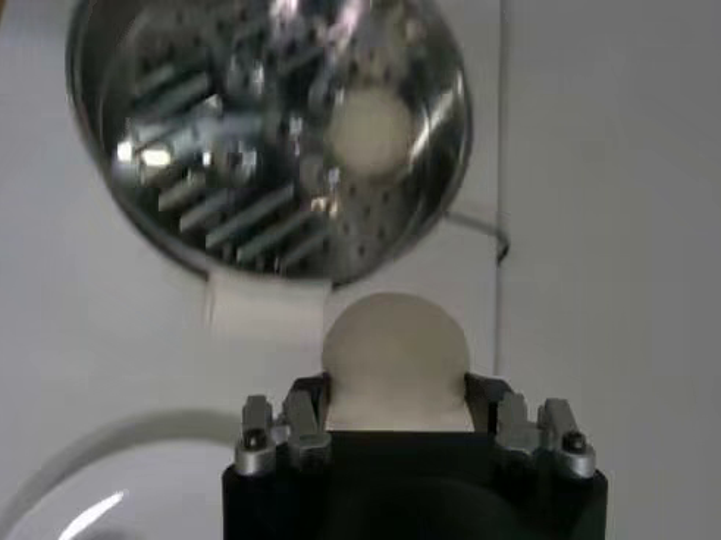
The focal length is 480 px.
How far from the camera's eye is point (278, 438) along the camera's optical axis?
15.7 cm

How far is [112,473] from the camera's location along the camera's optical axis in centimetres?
45.2

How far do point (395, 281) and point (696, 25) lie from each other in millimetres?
739

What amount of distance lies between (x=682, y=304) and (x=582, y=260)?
0.189 meters

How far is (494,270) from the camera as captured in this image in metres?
0.627

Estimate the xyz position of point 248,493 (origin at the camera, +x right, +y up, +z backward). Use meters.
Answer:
(-0.031, -0.062, -0.134)

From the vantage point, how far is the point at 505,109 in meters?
0.674

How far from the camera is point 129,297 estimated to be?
0.502m

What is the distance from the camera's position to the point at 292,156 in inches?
16.68

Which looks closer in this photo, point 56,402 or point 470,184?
point 56,402

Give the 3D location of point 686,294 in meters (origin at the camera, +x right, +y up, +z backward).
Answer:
(0.494, -0.037, -0.708)

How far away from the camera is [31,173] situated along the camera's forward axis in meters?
0.499

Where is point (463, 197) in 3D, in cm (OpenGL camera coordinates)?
(13.7, 9.6, -63.4)

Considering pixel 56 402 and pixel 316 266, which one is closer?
pixel 316 266

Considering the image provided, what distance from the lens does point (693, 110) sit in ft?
2.561

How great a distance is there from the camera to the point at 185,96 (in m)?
0.416

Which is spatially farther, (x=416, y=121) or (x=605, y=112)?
(x=605, y=112)

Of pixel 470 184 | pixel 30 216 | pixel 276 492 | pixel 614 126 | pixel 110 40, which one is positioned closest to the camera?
pixel 276 492

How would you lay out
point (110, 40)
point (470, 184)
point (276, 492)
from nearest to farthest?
1. point (276, 492)
2. point (110, 40)
3. point (470, 184)

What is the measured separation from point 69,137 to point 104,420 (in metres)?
0.296

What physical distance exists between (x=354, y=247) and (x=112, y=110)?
217 millimetres

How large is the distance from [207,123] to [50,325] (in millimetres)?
257

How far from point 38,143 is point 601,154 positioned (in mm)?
726
